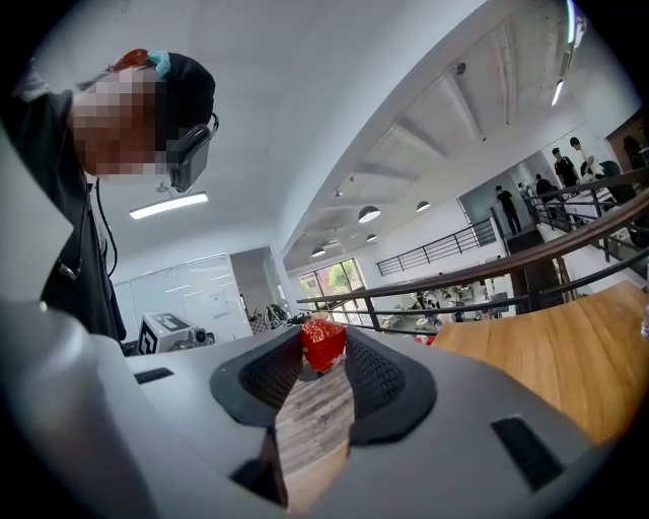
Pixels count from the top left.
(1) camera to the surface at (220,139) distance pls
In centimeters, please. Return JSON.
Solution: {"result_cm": 160.8}
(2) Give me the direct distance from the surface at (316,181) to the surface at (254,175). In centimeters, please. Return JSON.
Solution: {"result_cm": 176.6}
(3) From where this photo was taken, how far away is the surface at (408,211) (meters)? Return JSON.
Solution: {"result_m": 5.213}
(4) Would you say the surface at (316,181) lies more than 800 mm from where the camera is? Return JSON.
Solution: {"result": true}
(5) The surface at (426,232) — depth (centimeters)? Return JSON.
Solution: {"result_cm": 491.7}
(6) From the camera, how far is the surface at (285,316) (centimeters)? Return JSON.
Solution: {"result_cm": 192.9}
